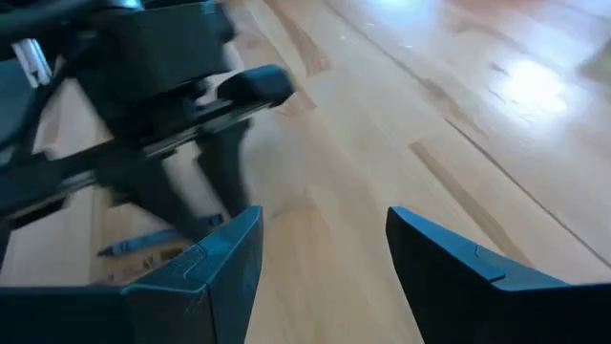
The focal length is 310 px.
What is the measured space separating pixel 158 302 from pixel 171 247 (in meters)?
0.198

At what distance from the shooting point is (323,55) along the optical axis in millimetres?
347

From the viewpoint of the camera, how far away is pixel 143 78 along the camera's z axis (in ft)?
0.440

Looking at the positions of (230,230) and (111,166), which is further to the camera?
(111,166)

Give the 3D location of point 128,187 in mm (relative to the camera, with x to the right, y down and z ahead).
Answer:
(-94, 9, 165)

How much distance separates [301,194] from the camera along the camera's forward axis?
0.235 metres

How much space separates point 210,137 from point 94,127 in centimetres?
20.2

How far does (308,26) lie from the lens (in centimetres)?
39.4

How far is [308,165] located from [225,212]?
0.245 feet

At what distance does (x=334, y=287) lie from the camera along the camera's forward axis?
0.622 feet

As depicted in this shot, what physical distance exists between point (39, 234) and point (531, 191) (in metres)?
0.368

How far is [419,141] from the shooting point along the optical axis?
0.252 metres

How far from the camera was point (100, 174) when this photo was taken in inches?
6.20

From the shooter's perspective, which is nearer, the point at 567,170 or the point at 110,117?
the point at 110,117

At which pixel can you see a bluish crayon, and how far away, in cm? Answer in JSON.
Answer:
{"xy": [143, 243], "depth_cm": 22.4}

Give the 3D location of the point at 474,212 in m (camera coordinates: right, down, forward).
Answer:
(0.113, 0.027, 0.207)

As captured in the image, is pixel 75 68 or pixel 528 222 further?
pixel 528 222

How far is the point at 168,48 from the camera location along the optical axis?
0.440 feet
